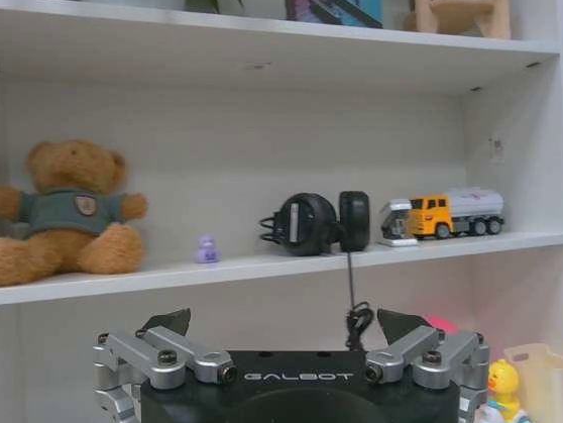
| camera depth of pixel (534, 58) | 74 centimeters |
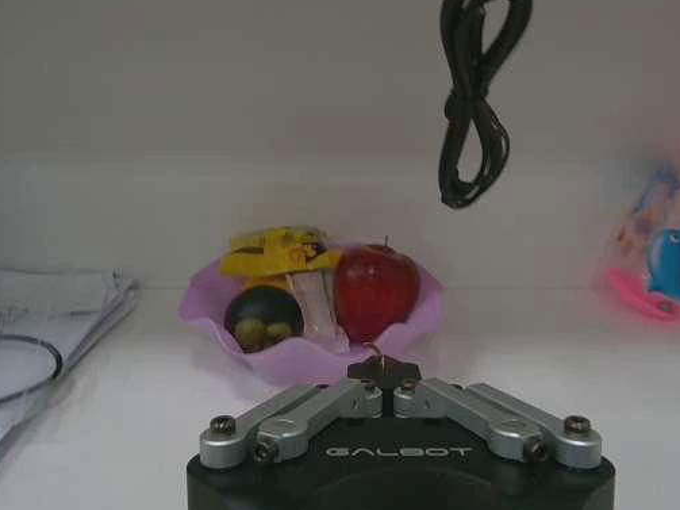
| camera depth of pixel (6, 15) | 46 centimeters |
